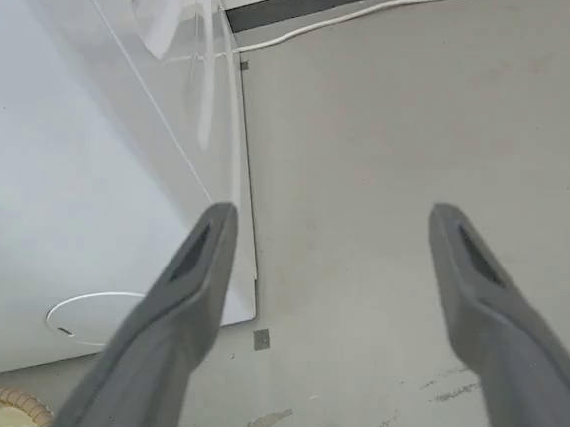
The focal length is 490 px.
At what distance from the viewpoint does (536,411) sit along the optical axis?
2.59 inches

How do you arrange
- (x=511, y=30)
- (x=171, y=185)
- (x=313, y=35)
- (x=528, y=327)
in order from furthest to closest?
(x=313, y=35)
(x=511, y=30)
(x=171, y=185)
(x=528, y=327)

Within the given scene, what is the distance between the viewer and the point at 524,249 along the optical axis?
49.1cm

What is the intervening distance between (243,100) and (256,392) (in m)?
0.417

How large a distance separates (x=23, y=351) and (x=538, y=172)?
0.566m

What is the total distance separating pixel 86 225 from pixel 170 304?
0.887 feet

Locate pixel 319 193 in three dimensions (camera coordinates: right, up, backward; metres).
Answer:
(0.042, 0.025, -0.591)

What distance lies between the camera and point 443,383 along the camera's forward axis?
44.0 cm

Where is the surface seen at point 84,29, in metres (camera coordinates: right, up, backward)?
(-0.100, 0.092, -0.244)

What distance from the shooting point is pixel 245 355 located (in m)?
0.502

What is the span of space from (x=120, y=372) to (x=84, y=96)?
20.6 centimetres

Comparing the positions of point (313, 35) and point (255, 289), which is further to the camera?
point (313, 35)

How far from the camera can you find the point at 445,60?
66.1 cm

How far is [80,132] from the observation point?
26.4cm

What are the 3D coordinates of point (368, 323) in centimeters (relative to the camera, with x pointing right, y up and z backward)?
(8.3, -10.9, -48.8)

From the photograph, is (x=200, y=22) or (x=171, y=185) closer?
(x=171, y=185)

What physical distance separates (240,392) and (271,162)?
0.287m

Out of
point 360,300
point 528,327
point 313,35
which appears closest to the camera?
point 528,327

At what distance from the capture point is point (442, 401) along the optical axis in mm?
432

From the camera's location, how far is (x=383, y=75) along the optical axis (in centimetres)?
67.5

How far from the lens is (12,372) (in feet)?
1.761

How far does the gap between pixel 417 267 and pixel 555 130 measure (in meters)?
0.249

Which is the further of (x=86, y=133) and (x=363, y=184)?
(x=363, y=184)
